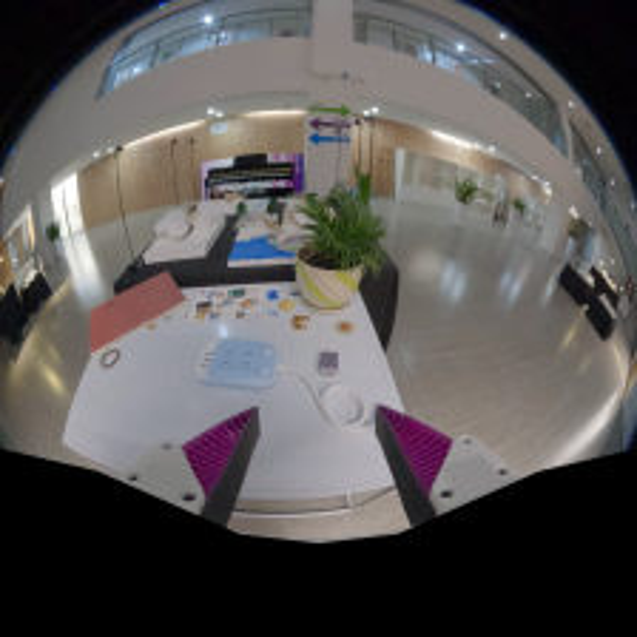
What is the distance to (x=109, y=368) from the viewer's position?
0.47 m

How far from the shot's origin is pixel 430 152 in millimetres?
4573

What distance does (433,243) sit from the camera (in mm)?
3447

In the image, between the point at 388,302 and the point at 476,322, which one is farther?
the point at 476,322

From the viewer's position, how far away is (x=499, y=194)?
16.442 ft

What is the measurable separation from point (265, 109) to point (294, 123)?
85.5 cm

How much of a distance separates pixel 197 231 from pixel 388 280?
0.92m

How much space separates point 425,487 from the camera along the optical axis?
0.07m

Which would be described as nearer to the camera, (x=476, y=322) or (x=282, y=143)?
(x=476, y=322)

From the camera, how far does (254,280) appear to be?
901 millimetres

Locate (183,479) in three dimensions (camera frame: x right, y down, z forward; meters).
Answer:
(-0.052, 0.062, 0.068)

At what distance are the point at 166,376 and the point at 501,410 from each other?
6.083ft

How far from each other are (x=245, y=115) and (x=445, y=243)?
4.87m

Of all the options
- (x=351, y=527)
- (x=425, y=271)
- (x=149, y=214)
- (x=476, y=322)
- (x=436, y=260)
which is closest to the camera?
(x=351, y=527)

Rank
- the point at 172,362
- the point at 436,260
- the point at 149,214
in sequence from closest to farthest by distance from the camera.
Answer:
the point at 172,362, the point at 436,260, the point at 149,214

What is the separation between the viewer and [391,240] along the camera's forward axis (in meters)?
3.35

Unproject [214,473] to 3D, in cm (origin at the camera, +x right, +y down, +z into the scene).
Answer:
(-4.2, 6.3, 7.9)

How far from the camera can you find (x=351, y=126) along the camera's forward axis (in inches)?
110.22

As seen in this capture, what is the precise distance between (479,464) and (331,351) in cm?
51.1

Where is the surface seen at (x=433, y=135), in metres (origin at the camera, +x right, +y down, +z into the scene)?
(2.785, -4.415, 4.259)

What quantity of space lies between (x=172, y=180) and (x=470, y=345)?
6.48 meters

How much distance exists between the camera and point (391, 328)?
3.784ft

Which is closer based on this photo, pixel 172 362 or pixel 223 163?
pixel 172 362
